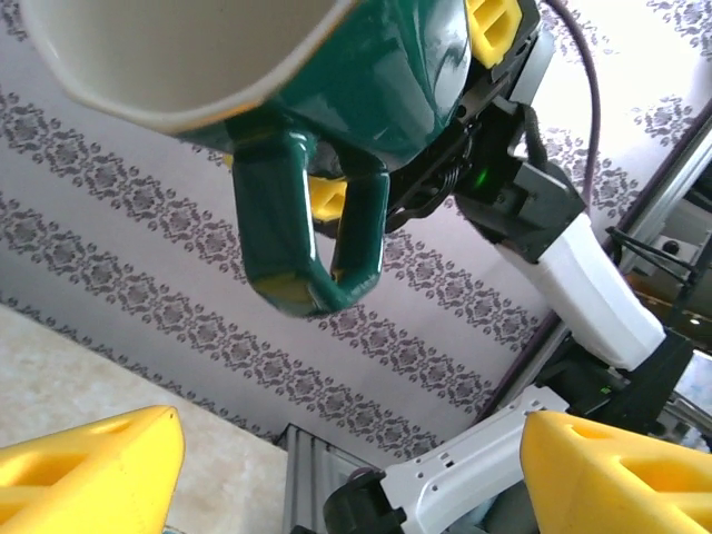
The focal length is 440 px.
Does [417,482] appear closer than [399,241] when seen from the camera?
Yes

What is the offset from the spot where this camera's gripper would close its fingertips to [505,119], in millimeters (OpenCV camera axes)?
(102, -133, 191)

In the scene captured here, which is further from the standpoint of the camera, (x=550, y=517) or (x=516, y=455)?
(x=516, y=455)

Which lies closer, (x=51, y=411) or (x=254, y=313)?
(x=51, y=411)

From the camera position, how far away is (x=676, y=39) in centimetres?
65.4

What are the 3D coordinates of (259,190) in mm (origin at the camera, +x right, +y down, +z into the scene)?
(-17, -16, 86)

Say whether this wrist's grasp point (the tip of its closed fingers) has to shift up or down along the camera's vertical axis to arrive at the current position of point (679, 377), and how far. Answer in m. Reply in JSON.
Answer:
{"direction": "down", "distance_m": 0.063}

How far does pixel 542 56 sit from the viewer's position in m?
0.28

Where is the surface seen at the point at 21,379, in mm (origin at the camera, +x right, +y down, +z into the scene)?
(-365, 122, 484)

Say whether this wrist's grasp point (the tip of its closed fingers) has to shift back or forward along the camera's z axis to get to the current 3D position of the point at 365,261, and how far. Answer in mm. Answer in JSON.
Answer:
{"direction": "forward", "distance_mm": 32}

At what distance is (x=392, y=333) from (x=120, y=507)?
25.76 inches

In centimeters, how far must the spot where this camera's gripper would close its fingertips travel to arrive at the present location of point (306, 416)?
67.4

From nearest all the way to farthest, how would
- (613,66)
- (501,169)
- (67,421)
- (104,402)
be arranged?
(501,169) → (67,421) → (104,402) → (613,66)

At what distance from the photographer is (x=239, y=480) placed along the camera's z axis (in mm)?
546

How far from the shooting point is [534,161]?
29.1cm

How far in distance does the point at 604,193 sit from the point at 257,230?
0.75 metres

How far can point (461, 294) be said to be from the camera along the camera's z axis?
0.71 meters

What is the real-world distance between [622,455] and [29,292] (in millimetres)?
777

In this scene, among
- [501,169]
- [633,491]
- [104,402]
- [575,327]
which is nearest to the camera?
[633,491]

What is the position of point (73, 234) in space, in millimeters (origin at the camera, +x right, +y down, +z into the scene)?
(-403, -54, 637)

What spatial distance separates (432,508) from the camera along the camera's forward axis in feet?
1.28

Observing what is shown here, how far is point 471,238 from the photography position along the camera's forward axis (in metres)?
0.69

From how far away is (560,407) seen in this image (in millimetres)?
410

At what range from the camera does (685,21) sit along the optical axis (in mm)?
650

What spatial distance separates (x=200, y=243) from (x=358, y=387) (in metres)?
0.34

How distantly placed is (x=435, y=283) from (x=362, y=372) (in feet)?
0.62

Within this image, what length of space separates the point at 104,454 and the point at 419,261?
0.64 meters
